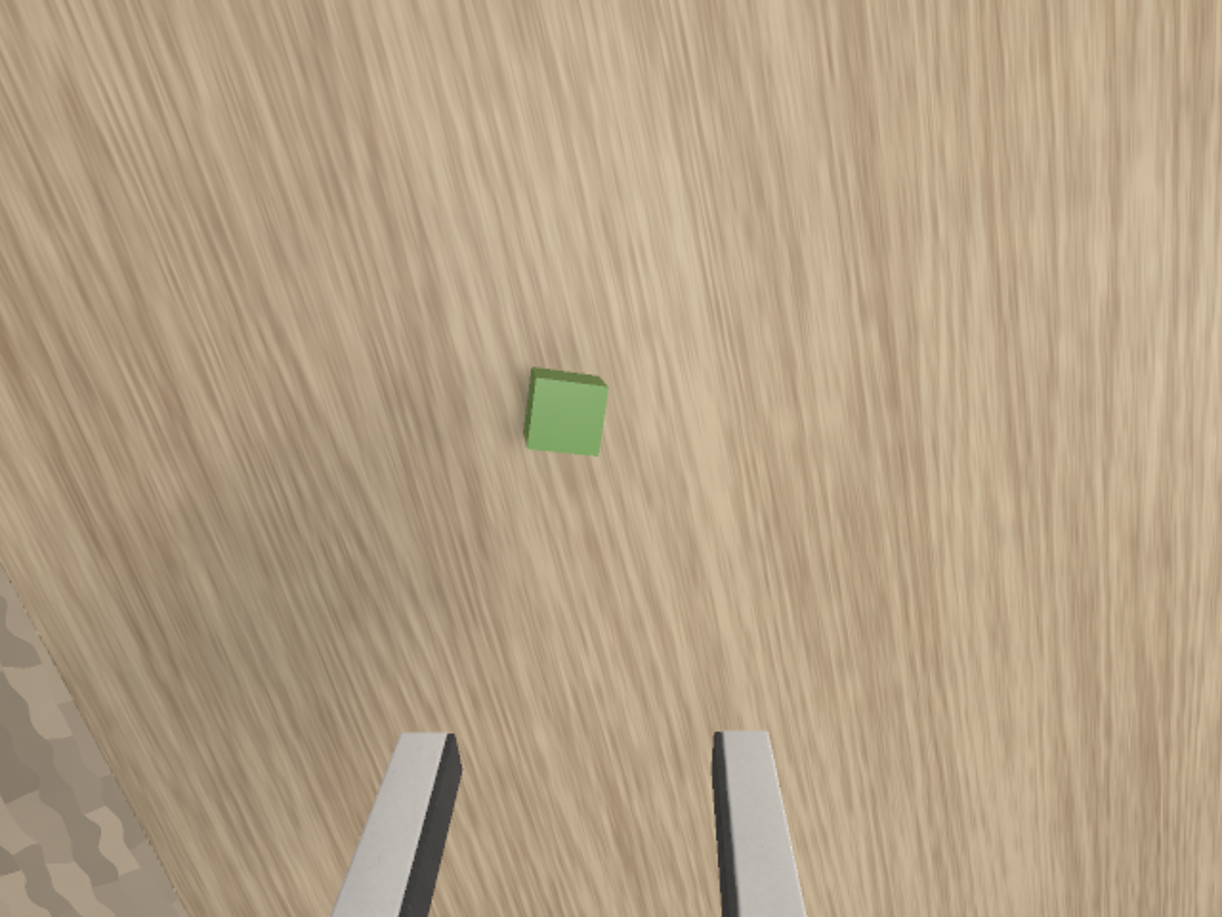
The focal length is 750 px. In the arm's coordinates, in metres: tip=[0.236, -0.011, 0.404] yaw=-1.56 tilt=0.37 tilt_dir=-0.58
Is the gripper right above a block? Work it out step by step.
Block: at (566, 411)
Spot straight below the gripper: (511, 392)
Error right in the picture ≈ 0.026 m
Error up in the picture ≈ -0.004 m
Picture right, in the arm's axes = (cos(yaw), sin(yaw)) = (cos(-1.56), sin(-1.56)) = (0.011, -1.000)
Picture up, in the arm's axes = (-sin(yaw), cos(yaw)) = (1.000, 0.011)
Move = error right * picture right + error up * picture up = 0.026 * (0.011, -1.000) + (-0.004) * (1.000, 0.011) = (-0.004, -0.026) m
Target = tip + move = (0.236, -0.011) + (-0.004, -0.026) = (0.232, -0.037) m
Distance to move = sqrt((-0.004)^2 + (-0.026)^2) = 0.026 m
Lined up (within 0.02 m)? 0.026 >= 0.02, so no
